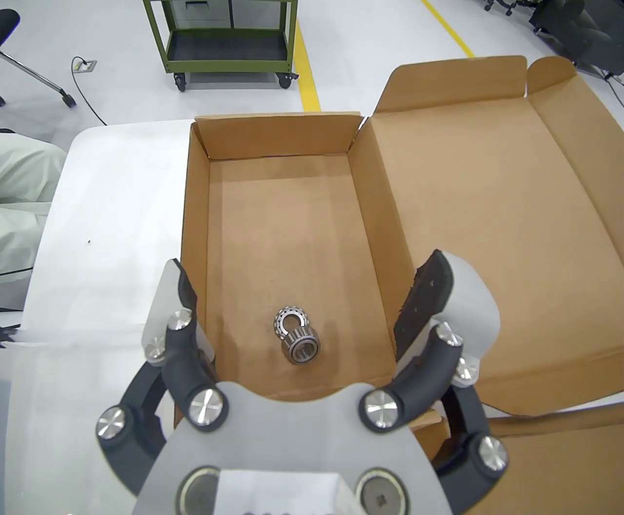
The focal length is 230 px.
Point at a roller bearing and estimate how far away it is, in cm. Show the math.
Pixel: (302, 345)
Opposite edges: (283, 354), (317, 337)
Apparent span = √((317 - 283)² + (354 - 337)²) = 38 px
Real span ≈ 3.6 cm
Distance from the camera = focal length × real span / apparent span = 230 × 3.6 / 38 = 21.8 cm
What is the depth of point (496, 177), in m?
0.234
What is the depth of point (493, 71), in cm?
24.2
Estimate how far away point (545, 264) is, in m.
0.200
